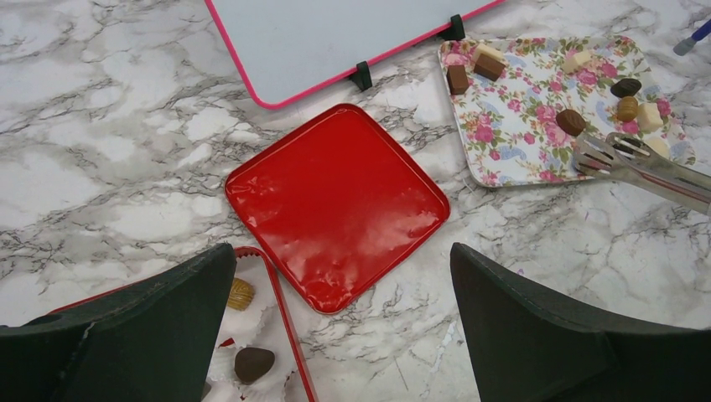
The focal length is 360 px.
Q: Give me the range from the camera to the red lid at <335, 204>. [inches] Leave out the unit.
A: 15.3
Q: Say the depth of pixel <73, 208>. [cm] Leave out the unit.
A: 36.6
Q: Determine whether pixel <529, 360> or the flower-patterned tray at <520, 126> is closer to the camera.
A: pixel <529, 360>
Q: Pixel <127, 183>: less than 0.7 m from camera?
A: Yep
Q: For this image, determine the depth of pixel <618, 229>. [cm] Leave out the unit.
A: 41.6
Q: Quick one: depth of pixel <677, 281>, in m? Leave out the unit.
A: 0.398
